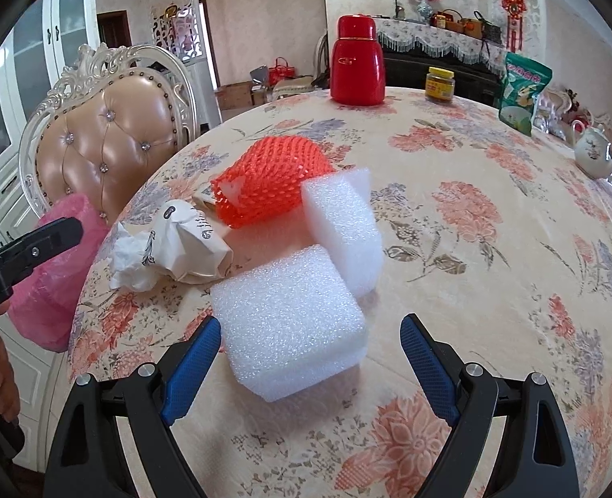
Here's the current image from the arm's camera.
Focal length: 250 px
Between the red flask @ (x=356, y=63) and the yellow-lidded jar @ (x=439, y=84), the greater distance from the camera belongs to the yellow-lidded jar.
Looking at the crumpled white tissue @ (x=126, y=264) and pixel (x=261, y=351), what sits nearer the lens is pixel (x=261, y=351).
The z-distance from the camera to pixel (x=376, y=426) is 11.3 centimetres.
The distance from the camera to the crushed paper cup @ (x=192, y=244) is 17.8 centimetres.
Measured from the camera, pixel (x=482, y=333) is 14.1 centimetres away.
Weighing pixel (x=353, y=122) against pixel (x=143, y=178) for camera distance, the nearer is pixel (x=353, y=122).
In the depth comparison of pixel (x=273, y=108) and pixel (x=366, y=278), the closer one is pixel (x=366, y=278).
